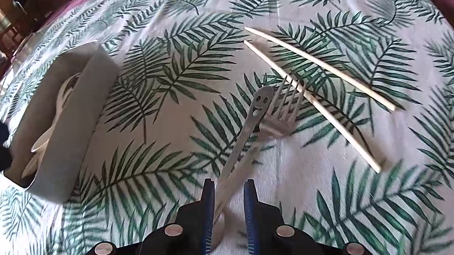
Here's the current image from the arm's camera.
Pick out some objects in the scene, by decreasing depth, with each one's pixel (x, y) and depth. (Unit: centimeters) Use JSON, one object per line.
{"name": "white plastic spoon", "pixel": [66, 89], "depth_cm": 26.2}
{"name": "metal fork", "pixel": [279, 122], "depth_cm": 19.0}
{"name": "wooden chopstick", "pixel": [360, 85], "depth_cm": 18.3}
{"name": "cardboard box", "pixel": [54, 181], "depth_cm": 17.9}
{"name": "wooden chopstick", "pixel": [349, 136], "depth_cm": 16.5}

